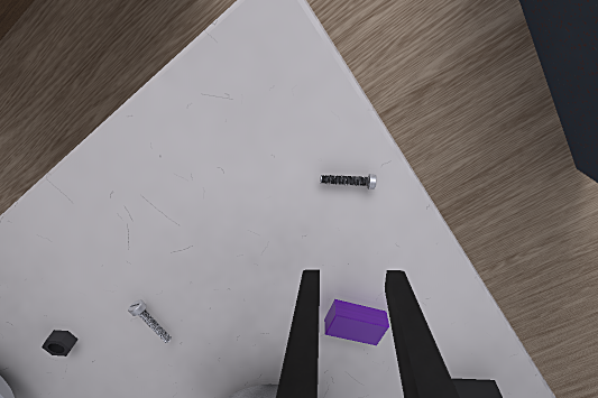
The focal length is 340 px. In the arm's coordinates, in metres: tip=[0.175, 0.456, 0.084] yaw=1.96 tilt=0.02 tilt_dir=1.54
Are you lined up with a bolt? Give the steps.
Bolt: at (351, 181)
Going straight down, the gripper lands at: (341, 186)
Error right in the picture ≈ 0.005 m
Error up in the picture ≈ 0.006 m
Picture right, in the arm's axes = (cos(yaw), sin(yaw)) = (cos(1.96), sin(1.96)) = (-0.379, 0.925)
Picture up, in the arm's axes = (-sin(yaw), cos(yaw)) = (-0.925, -0.379)
Move = error right × picture right + error up × picture up = 0.005 × (-0.379, 0.925) + 0.006 × (-0.925, -0.379) = (-0.007, 0.002) m
New position = tip + move = (0.175, 0.456) + (-0.007, 0.002) = (0.168, 0.458) m
Distance to move = √((-0.007)² + 0.002²) = 0.007 m
Lined up (within 0.02 m)? 0.007 < 0.02, so yes
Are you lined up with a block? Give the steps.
Block: at (356, 322)
Going straight down, the gripper lands at: (341, 186)
Error right in the picture ≈ 0.011 m
Error up in the picture ≈ -0.089 m
Picture right, in the arm's axes = (cos(yaw), sin(yaw)) = (cos(1.96), sin(1.96)) = (-0.379, 0.925)
Picture up, in the arm's axes = (-sin(yaw), cos(yaw)) = (-0.925, -0.379)
Move = error right × picture right + error up × picture up = 0.011 × (-0.379, 0.925) + (-0.089) × (-0.925, -0.379) = (0.078, 0.044) m
New position = tip + move = (0.175, 0.456) + (0.078, 0.044) = (0.253, 0.500) m
Distance to move = √(0.078² + 0.044²) = 0.090 m
Lined up (within 0.02 m)? 0.090 ≥ 0.02, so no
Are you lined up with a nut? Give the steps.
Nut: at (60, 343)
Going straight down, the gripper lands at: (341, 186)
Error right in the picture ≈ -0.184 m
Error up in the picture ≈ -0.113 m
Picture right, in the arm's axes = (cos(yaw), sin(yaw)) = (cos(1.96), sin(1.96)) = (-0.379, 0.925)
Picture up, in the arm's axes = (-sin(yaw), cos(yaw)) = (-0.925, -0.379)
Move = error right × picture right + error up × picture up = -0.184 × (-0.379, 0.925) + (-0.113) × (-0.925, -0.379) = (0.174, -0.127) m
New position = tip + move = (0.175, 0.456) + (0.174, -0.127) = (0.349, 0.329) m
Distance to move = √(0.174² + (-0.127)²) = 0.215 m
Lined up (within 0.02 m)? 0.215 ≥ 0.02, so no
